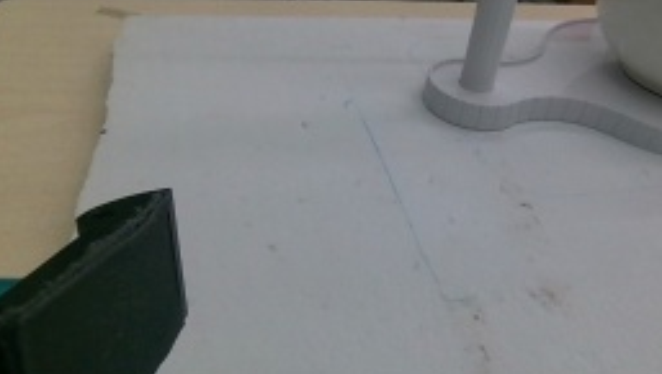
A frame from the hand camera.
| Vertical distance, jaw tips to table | 3.7 inches |
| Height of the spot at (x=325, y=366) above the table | 0.0 inches |
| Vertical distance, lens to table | 6.7 inches |
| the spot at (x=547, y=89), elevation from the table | 0.6 inches |
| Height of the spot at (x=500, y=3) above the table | 2.6 inches |
